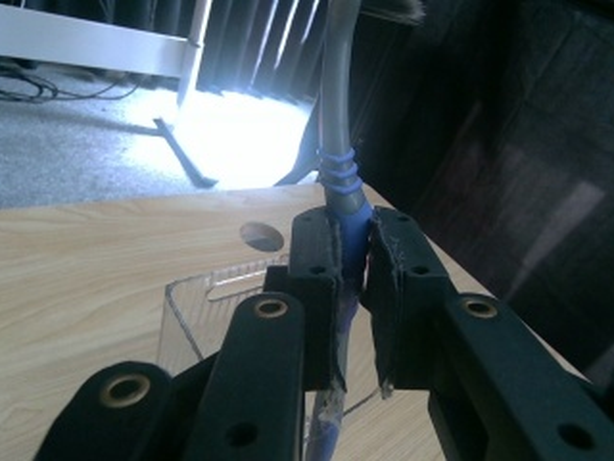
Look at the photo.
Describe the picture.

A black gripper holds a grey-and-blue brush upright over a wooden-looking table with a clear plastic container on it, with a brightly lit patch of floor behind.

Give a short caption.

Gripper holding a brush above a table

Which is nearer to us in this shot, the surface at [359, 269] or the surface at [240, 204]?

surface at [359, 269]

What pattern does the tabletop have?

It has a light wood-grain pattern.

